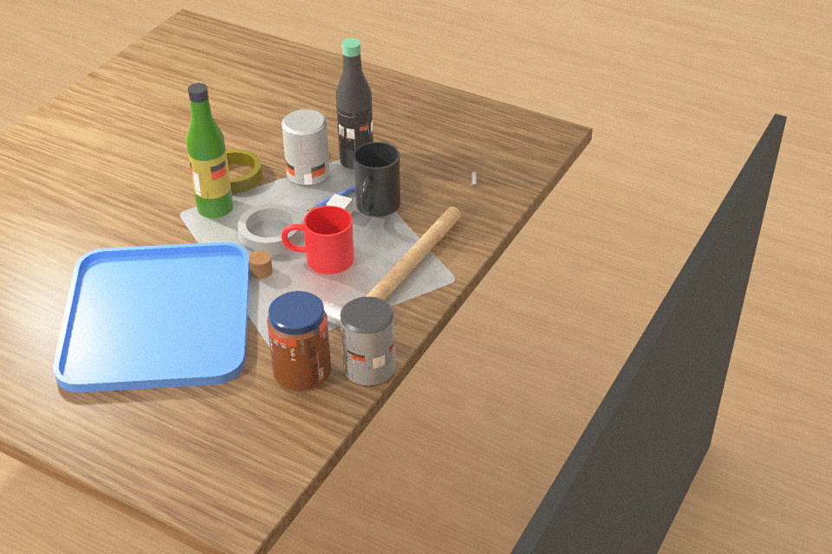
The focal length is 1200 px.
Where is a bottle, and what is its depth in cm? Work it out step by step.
Location: (207, 157)
Opposite edges: (188, 153), (224, 147)
Size in the image = sqrt((224 - 188)^2 + (153 - 147)^2) = 36 px
Physical size: about 5.7 cm
Distance from the camera = focal length * physical size / size in the image = 1200 * 5.7 / 36 = 190.0 cm
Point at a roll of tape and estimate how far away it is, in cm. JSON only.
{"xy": [266, 215], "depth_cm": 196.1}
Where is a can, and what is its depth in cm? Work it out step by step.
Location: (367, 340)
Opposite edges: (366, 296), (369, 385)
Size in the image = sqrt((369 - 366)^2 + (385 - 296)^2) = 89 px
Physical size: about 12.6 cm
Distance from the camera = focal length * physical size / size in the image = 1200 * 12.6 / 89 = 169.9 cm
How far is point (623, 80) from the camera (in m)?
3.580
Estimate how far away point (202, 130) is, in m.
1.871
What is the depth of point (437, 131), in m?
2.160
